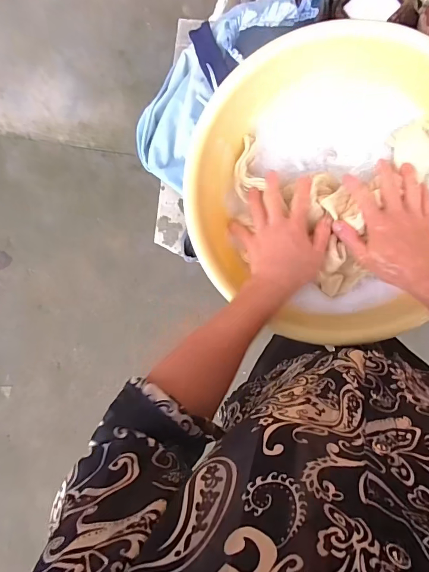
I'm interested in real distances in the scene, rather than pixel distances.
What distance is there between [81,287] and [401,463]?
144.3 cm

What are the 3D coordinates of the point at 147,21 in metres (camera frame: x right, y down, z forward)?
(-0.258, -1.033, 1.477)

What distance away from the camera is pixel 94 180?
5.004ft

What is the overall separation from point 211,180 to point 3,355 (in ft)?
4.819

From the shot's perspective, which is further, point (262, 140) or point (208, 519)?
point (262, 140)

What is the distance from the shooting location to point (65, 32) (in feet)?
5.051

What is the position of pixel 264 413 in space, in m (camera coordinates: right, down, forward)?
(0.039, 0.095, 0.288)

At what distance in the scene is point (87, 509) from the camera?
0.269 meters

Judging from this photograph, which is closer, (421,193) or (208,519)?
(208,519)

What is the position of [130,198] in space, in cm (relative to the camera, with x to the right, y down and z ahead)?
(-31.9, -34.2, 148.8)

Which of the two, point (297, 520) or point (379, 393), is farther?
point (379, 393)

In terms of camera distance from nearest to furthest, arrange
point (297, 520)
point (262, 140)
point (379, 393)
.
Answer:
point (297, 520)
point (379, 393)
point (262, 140)

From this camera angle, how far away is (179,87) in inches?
38.24

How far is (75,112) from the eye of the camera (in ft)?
5.119

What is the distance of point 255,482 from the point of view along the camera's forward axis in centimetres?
23.7

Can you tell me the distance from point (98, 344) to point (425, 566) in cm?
147.9

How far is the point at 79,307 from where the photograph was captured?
5.078 feet

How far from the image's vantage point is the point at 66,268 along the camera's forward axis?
1.555 metres

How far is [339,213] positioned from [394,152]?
11.5 cm

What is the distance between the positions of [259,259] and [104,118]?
51.09 inches

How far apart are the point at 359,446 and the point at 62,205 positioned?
1.523 metres

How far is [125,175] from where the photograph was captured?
59.31 inches

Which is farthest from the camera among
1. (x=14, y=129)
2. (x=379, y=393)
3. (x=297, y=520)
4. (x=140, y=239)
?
(x=14, y=129)
